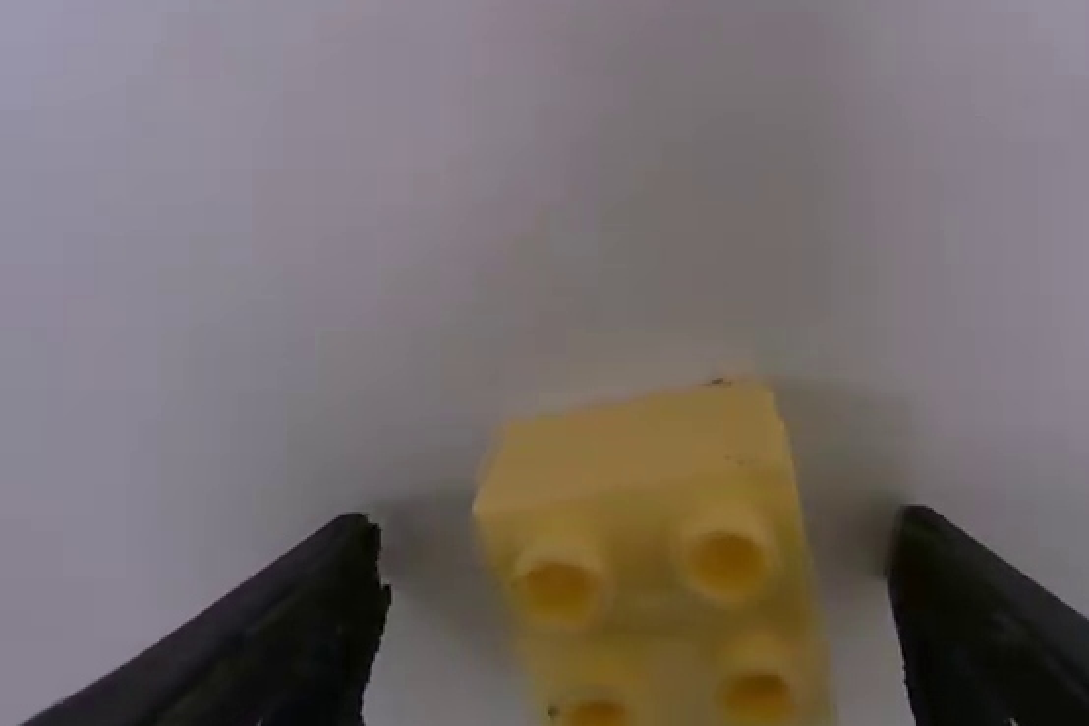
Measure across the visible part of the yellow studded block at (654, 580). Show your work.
Actual size ≈ 3.0 cm
Edges: (512, 608), (809, 550)
Apparent size = √((809 - 512)² + (608 - 550)²) = 303 px
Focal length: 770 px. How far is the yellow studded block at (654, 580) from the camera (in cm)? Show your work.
Distance from the camera = focal length · actual size / apparent size = 770 · 3.0 / 303 = 7.6 cm
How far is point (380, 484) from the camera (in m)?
0.096
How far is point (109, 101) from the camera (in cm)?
8.3
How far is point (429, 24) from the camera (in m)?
0.080
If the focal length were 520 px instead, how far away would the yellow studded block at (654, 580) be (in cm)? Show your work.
Distance from the camera = focal length · actual size / apparent size = 520 · 3.0 / 303 = 5.1 cm
